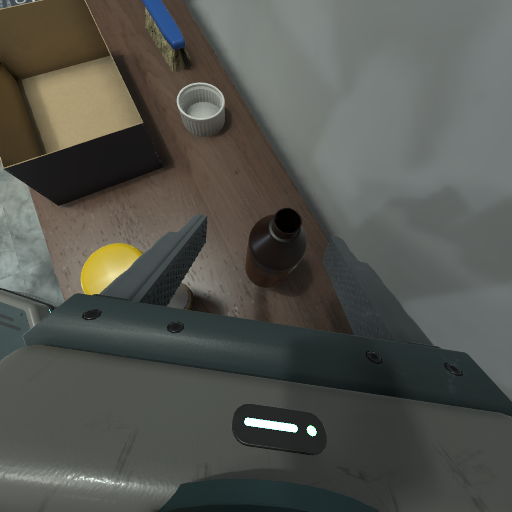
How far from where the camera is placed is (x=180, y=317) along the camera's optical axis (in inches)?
2.96

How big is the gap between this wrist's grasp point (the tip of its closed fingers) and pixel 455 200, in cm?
18.2

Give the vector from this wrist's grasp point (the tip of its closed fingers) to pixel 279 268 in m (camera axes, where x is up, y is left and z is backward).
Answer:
(-0.029, -0.018, -0.079)

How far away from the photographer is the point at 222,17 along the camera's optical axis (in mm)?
489

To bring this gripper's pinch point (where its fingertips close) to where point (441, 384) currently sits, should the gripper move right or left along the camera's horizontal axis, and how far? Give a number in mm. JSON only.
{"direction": "right", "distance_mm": 42}

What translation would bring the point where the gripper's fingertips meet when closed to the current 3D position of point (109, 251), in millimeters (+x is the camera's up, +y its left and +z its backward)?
(-10, 132, 0)

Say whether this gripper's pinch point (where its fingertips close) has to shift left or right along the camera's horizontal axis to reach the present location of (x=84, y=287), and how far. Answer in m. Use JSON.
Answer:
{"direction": "left", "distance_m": 0.147}

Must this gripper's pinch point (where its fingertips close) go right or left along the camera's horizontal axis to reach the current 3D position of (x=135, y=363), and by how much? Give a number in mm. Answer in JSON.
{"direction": "left", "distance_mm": 37}

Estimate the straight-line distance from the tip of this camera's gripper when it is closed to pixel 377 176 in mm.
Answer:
189

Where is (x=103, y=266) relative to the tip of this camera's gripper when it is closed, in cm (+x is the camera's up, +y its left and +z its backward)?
(-2.3, 13.5, 0.3)

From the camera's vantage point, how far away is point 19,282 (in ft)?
3.865

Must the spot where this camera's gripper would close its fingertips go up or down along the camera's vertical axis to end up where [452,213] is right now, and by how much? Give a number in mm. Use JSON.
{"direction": "up", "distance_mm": 27}

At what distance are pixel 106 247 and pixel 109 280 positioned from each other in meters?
0.029

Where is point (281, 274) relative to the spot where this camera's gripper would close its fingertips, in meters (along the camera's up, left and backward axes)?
(-0.038, -0.024, -0.107)

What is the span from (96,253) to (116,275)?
27 mm

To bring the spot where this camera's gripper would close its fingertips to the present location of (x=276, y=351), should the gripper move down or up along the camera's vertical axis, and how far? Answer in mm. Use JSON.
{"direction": "down", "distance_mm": 41}

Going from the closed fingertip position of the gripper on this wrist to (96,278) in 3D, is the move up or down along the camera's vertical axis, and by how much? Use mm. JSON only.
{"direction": "down", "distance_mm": 33}

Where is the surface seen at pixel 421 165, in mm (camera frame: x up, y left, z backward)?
(90, -164, -245)

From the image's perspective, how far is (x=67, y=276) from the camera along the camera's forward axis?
1.340 feet

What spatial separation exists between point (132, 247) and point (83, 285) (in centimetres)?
4.7
